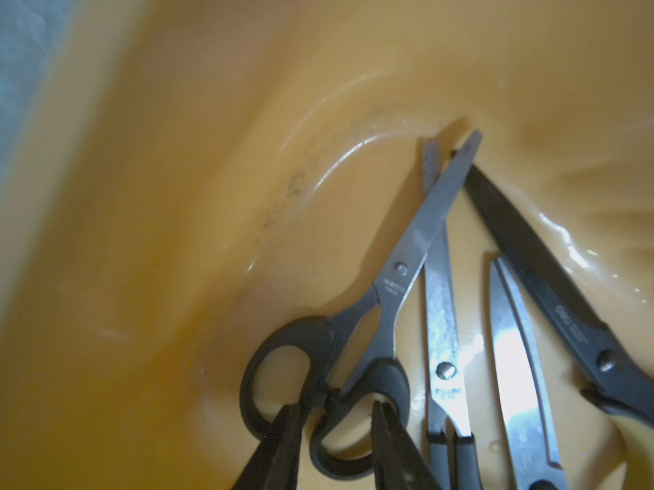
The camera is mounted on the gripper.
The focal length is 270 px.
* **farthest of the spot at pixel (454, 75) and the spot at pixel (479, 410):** spot at pixel (479, 410)
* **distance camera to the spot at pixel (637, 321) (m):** 0.094
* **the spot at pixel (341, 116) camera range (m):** 0.089
